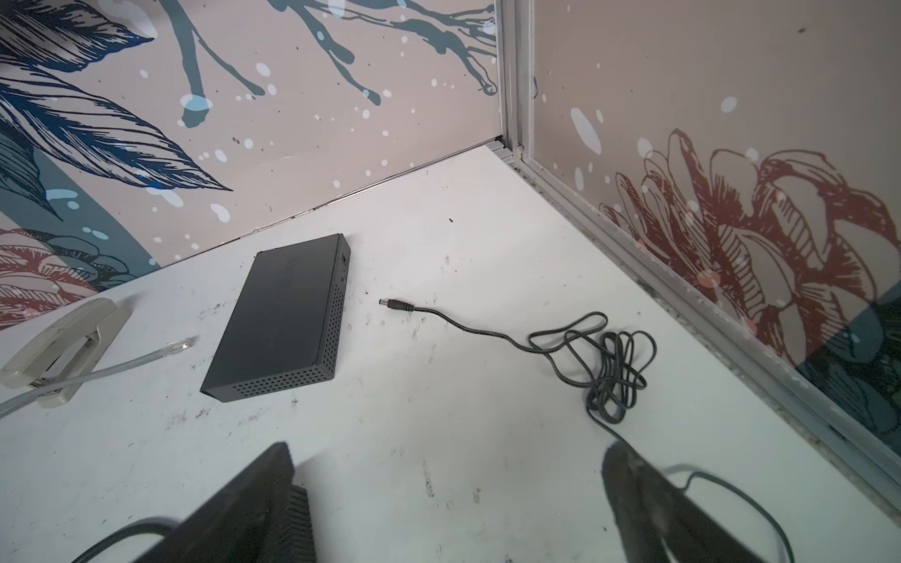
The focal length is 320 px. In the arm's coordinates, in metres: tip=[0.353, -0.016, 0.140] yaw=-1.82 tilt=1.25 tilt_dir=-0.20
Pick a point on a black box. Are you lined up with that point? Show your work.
Black box: pixel (277, 350)
Spot straight below the gripper: (482, 532)
Offset right in the image ≈ -0.164 m
Offset up in the image ≈ 0.118 m
Image right, in the arm's axes = (cos(yaw), sin(yaw)) = (cos(-1.82), sin(-1.82)) = (-0.247, -0.969)
Image up, in the arm's axes = (-sin(yaw), cos(yaw)) = (0.969, -0.247)
Move = offset right × image right + offset up × image up = -0.164 × (-0.247, -0.969) + 0.118 × (0.969, -0.247) = (0.155, 0.130) m
Goal = tip + move = (0.353, -0.016) + (0.155, 0.130) = (0.508, 0.114) m
Distance to move = √(0.155² + 0.130²) = 0.202 m
Lined up (within 0.02 m)? 0.202 ≥ 0.02, so no
